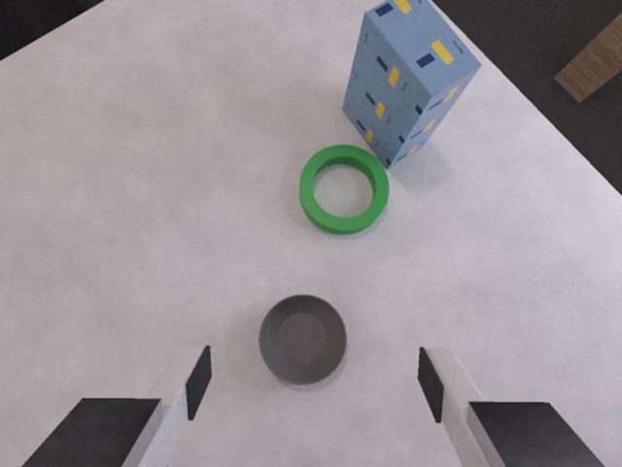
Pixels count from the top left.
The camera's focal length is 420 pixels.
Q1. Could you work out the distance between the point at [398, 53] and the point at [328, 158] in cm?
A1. 15.8 cm

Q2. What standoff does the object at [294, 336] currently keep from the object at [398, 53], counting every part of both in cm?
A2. 18.3 cm

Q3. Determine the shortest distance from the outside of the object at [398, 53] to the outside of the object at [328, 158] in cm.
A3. 1.1 cm

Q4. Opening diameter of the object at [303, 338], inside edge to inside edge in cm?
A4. 9.0 cm

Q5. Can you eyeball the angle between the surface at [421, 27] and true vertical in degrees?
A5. 90°

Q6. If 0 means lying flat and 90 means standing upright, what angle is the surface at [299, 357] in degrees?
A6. 0°

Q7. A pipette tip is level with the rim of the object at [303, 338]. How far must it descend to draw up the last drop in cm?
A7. 3.3 cm

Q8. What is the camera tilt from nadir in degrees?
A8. 13°

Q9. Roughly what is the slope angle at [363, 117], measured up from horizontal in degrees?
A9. 90°

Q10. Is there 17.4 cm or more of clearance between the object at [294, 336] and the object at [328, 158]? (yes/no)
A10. No

